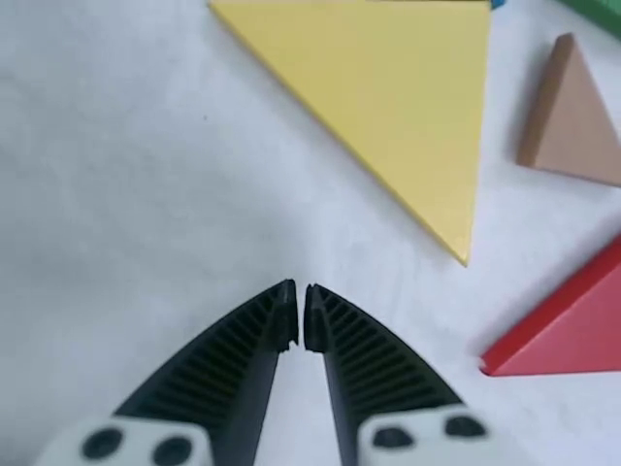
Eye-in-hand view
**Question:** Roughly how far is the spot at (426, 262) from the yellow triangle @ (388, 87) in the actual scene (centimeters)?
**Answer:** 5 cm

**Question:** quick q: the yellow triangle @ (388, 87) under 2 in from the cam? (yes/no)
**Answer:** no

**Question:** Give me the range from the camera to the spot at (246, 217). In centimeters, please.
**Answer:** 12 cm

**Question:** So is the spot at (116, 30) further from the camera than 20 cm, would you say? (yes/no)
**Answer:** no

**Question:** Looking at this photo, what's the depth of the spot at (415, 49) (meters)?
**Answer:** 0.11 m

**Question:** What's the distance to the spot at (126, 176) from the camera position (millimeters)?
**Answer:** 119 mm

